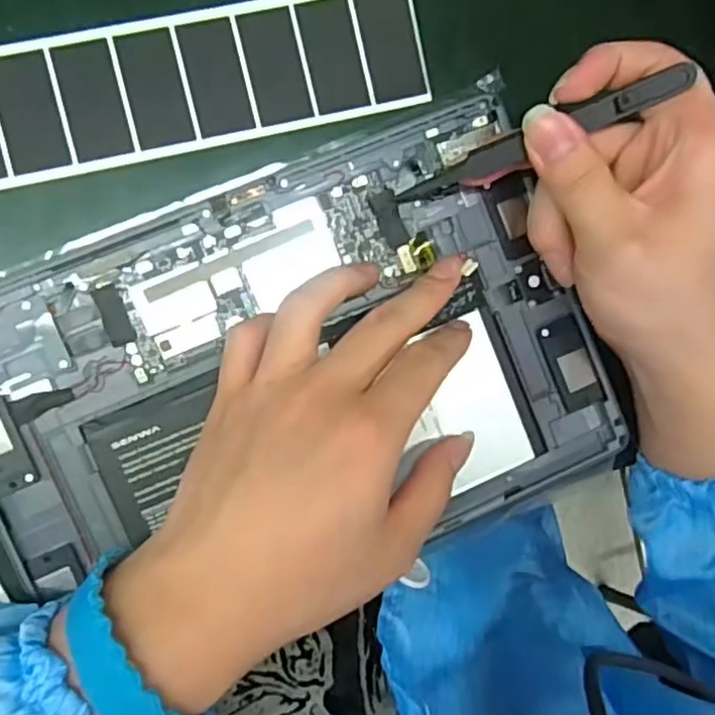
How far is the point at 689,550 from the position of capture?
300 millimetres

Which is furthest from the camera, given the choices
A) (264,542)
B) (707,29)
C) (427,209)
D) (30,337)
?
(707,29)

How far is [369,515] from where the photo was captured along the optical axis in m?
0.220

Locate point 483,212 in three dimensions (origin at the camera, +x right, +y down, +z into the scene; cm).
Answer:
(5.4, -6.3, 29.0)

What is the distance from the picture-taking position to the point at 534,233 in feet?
0.896

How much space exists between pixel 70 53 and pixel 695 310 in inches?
10.70

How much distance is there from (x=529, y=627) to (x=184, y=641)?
6.75 inches

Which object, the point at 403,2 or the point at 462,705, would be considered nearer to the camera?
the point at 462,705

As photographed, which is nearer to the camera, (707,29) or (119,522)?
(119,522)

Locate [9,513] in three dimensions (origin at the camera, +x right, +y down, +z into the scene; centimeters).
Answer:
(-13.7, 6.2, 25.6)

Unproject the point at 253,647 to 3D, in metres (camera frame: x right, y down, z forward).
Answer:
(-0.033, 0.092, 0.211)

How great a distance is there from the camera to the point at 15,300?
0.825 ft

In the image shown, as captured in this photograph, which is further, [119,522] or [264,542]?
[119,522]

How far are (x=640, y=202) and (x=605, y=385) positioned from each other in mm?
88

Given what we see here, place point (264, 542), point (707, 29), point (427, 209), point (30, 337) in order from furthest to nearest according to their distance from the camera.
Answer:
1. point (707, 29)
2. point (427, 209)
3. point (30, 337)
4. point (264, 542)

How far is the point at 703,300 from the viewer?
251 mm

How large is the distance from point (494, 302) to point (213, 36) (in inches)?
6.68

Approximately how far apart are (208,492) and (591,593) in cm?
25.7

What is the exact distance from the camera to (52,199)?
276mm

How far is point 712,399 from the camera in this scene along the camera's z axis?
0.897 ft

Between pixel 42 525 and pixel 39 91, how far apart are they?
181mm

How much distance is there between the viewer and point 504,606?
1.080 feet

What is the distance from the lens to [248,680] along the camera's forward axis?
0.996 ft
